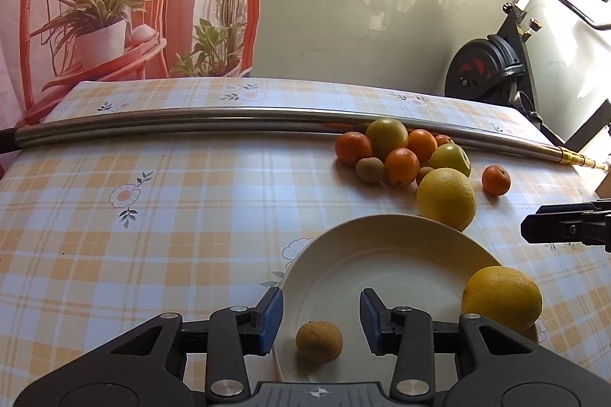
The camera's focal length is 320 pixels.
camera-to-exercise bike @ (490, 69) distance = 107.5 cm
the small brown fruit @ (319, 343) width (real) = 2.7 cm
